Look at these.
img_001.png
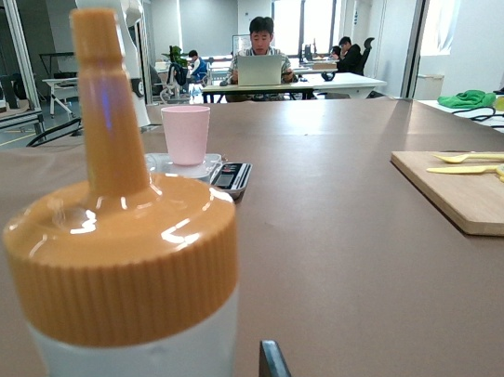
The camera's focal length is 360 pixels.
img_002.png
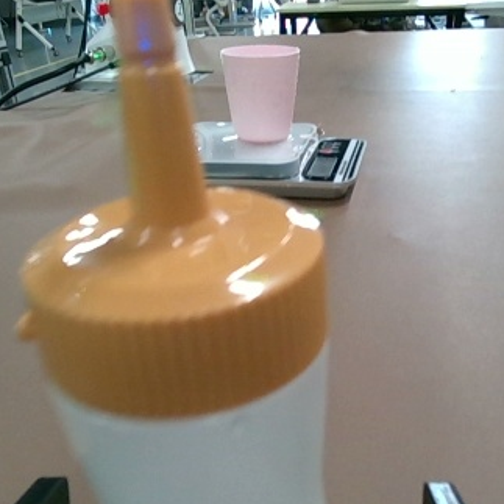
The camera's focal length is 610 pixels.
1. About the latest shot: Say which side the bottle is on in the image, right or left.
left
